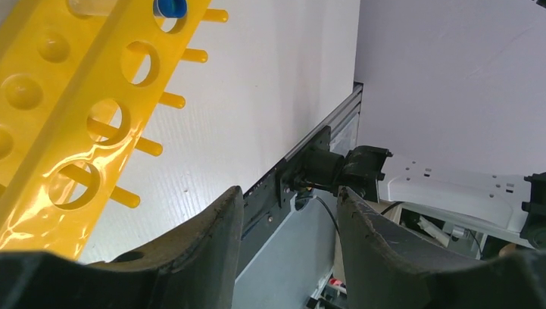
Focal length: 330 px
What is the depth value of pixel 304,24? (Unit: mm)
473 millimeters

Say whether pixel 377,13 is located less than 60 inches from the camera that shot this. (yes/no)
Yes

